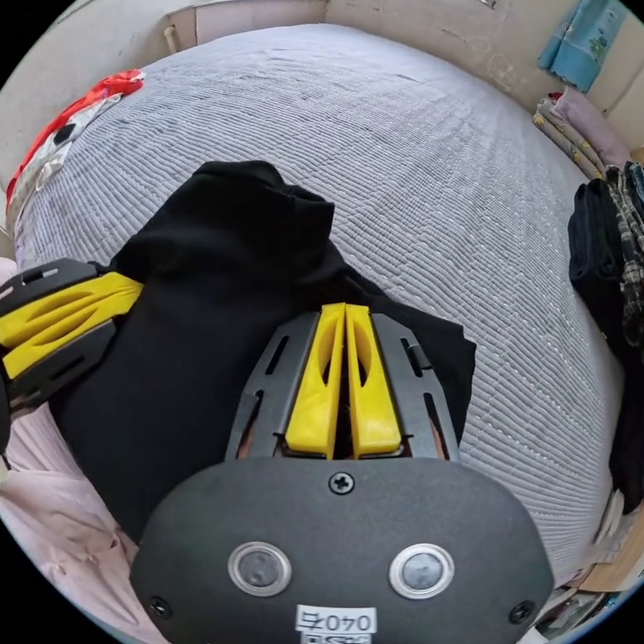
Checking: how far is the spot at (460, 292) from the spot at (445, 131)? Answer in inches.
14.5 in

Estimate the distance that separates the spot at (421, 240) and the spot at (496, 197). Answer in inches.
8.2 in

How far from the camera would you say the spot at (421, 240) is? Answer in inches.
8.4 in

How long would a straight line from the spot at (405, 157) to the spot at (304, 413) be? Answer in inches.
13.4 in

Nearer to camera: the spot at (472, 307), or the spot at (405, 157)?
The spot at (472, 307)

depth of the spot at (445, 131) relative to the spot at (496, 197), how much more
Answer in inches.
1.7 in

